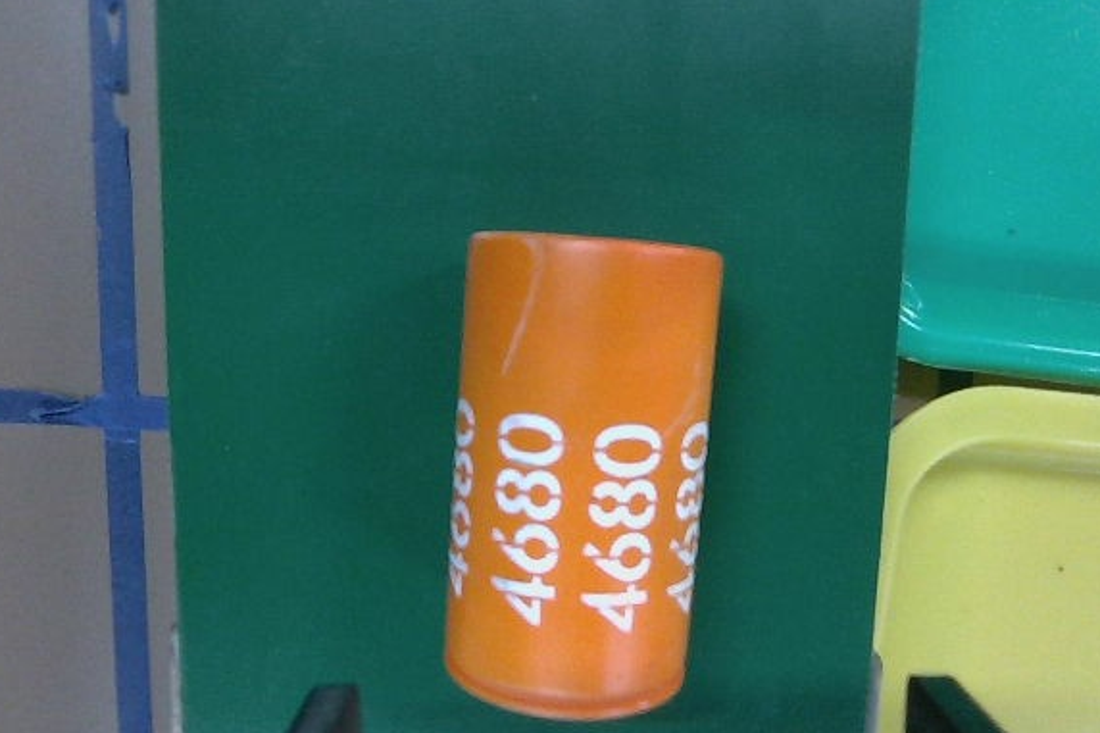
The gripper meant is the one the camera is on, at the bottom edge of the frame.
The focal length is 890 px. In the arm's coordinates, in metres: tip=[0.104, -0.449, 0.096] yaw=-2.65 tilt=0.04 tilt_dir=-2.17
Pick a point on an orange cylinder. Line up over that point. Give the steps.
Orange cylinder: at (589, 331)
Going straight down, the gripper lands at: (627, 701)
Gap right in the image ≈ -0.006 m
Gap up in the image ≈ 0.067 m
Image right, in the arm's axes = (cos(yaw), sin(yaw)) = (cos(-2.65), sin(-2.65)) = (-0.882, -0.472)
Image up, in the arm's axes = (-sin(yaw), cos(yaw)) = (0.472, -0.882)
Move = gap right × image right + gap up × image up = -0.006 × (-0.882, -0.472) + 0.067 × (0.472, -0.882) = (0.037, -0.056) m
Target = tip + move = (0.104, -0.449) + (0.037, -0.056) = (0.141, -0.505) m
Distance to move = √(0.037² + (-0.056)²) = 0.067 m
Lined up to begin with (within 0.02 m)? 0.067 ≥ 0.02, so no
